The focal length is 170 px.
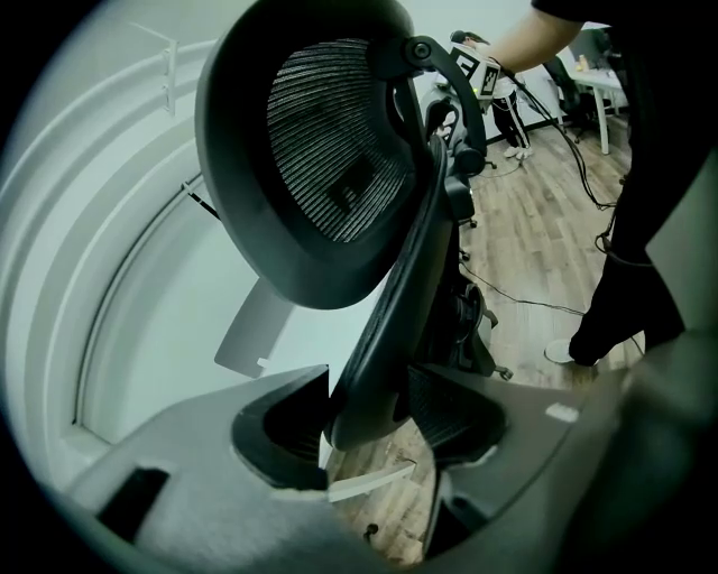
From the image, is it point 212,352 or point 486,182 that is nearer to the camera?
point 212,352

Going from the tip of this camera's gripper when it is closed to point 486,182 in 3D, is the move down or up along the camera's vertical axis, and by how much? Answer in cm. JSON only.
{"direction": "up", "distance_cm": 118.1}

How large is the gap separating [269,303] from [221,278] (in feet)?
1.329

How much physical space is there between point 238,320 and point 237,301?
12.20 inches

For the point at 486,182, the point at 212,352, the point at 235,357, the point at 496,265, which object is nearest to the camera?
the point at 235,357

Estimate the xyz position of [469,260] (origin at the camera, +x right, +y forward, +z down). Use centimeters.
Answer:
(81.2, 114.5, -18.7)

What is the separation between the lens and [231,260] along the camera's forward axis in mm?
890

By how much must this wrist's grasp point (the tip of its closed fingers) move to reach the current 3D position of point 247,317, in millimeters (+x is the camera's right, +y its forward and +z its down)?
(-538, 583, 98)

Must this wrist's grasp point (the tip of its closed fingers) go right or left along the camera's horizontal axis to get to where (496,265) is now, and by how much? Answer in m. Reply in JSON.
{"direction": "right", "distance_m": 0.912}

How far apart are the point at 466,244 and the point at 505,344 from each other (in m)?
0.833

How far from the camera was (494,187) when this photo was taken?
4.318ft

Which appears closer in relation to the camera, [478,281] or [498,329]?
[498,329]

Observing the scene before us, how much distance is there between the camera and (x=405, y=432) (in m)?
0.783

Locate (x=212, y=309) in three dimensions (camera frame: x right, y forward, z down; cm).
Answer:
(-85.9, 78.7, 14.2)

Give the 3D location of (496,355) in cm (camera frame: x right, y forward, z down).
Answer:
(71.3, 71.9, 37.5)

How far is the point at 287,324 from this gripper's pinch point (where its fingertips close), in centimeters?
82.0

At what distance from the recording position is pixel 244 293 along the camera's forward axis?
0.926 meters

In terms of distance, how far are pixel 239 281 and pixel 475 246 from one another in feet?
5.537

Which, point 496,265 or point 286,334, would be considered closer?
point 286,334

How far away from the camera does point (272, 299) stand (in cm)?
79.0

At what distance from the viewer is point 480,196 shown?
138.3cm

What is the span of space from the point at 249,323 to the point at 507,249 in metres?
1.627

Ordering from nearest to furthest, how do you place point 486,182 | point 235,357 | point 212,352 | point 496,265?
point 235,357
point 212,352
point 496,265
point 486,182

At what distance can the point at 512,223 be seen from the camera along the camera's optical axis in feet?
3.330

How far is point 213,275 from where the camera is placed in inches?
31.86

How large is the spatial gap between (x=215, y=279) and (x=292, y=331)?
58.6 cm

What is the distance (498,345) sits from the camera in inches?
29.21
